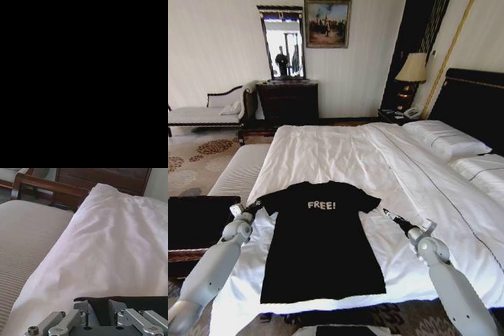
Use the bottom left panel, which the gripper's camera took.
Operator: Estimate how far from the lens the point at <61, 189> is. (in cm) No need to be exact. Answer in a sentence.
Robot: The camera sees the point at <61, 189> at a depth of 140 centimeters.
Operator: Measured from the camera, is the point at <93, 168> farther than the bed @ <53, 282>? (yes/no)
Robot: Yes
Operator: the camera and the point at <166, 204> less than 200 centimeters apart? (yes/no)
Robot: Yes
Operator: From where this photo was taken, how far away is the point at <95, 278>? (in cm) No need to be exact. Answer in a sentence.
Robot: The range from the camera to the point at <95, 278> is 33 centimeters.
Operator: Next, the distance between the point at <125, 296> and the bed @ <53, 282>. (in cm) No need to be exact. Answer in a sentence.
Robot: The real-world distance between the point at <125, 296> and the bed @ <53, 282> is approximately 10 centimeters.
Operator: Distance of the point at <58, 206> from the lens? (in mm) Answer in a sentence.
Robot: The point at <58, 206> sits 2953 millimeters from the camera.
